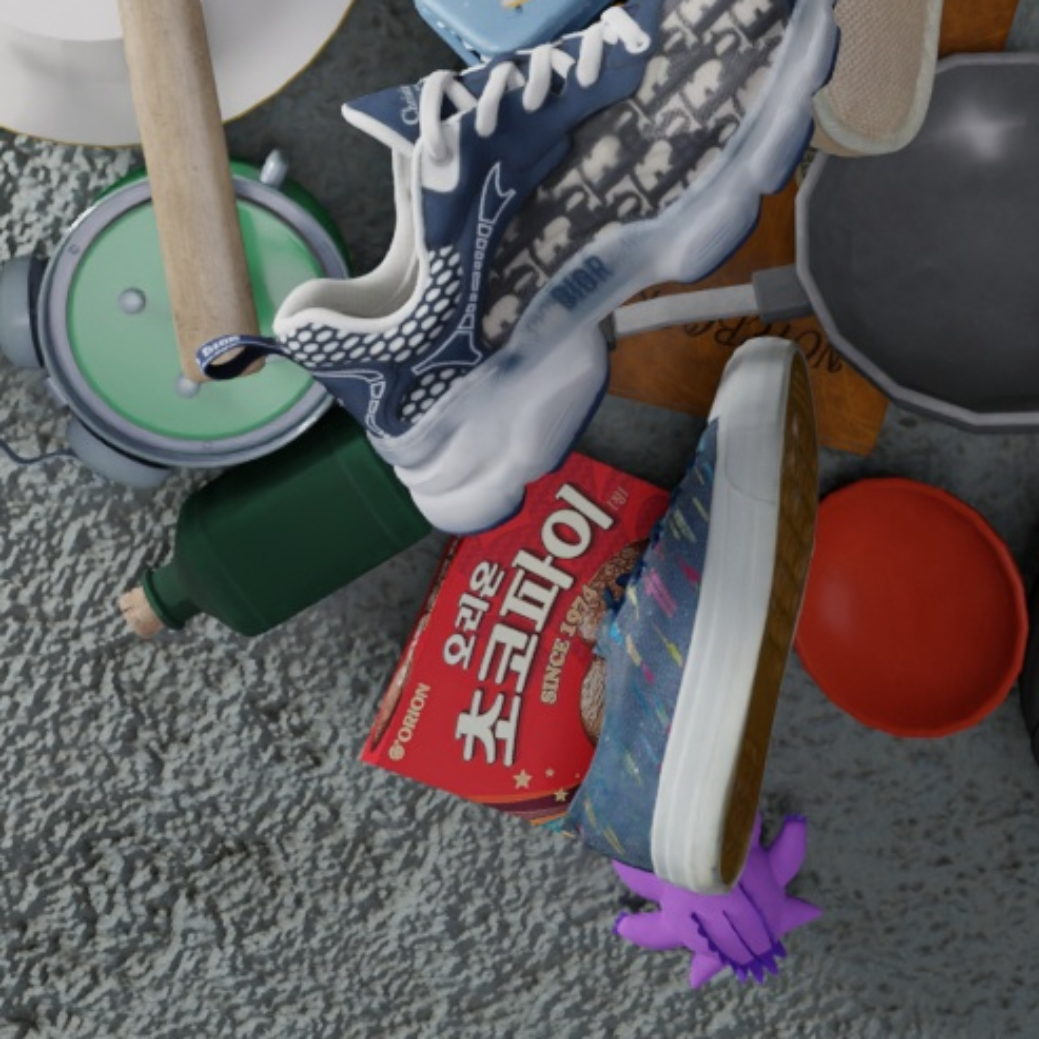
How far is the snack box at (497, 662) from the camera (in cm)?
85.1
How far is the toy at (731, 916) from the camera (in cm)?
91.9
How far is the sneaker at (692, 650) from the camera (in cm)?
82.6
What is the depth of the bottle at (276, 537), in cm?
82.8
